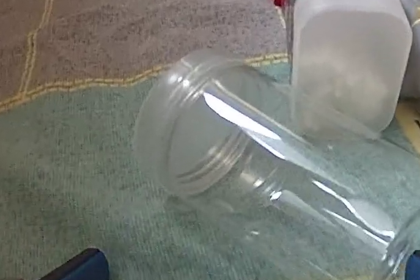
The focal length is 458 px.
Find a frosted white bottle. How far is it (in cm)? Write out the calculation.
Location: (342, 29)
Edge pixels: (288, 34), (412, 32)
Size in the image = √((412 - 288)² + (34 - 32)²) = 124 px
Real size ≈ 4.5 cm
Distance from the camera = focal length × real size / size in the image = 458 × 4.5 / 124 = 16.6 cm
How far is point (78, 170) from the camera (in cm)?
17.9
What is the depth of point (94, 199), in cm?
16.9
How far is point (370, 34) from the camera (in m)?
0.15
